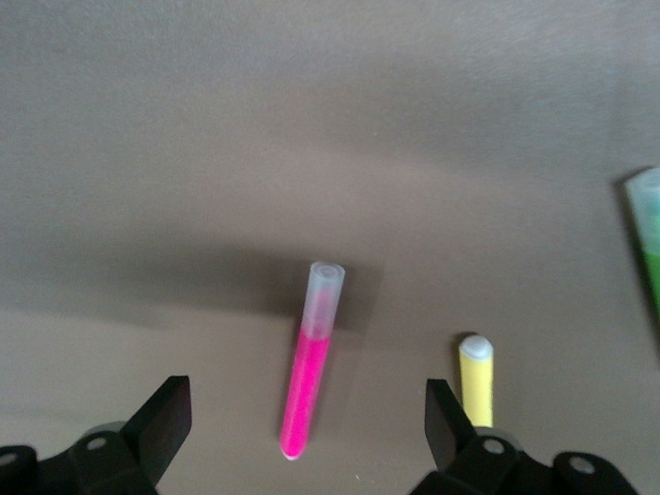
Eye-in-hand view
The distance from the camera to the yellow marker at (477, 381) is 8.2 in.
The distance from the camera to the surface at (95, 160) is 6.4 in.
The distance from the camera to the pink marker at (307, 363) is 8.1 in.
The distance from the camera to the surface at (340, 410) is 9.3 in.
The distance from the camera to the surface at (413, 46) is 5.6 in.
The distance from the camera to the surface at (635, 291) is 7.6 in.
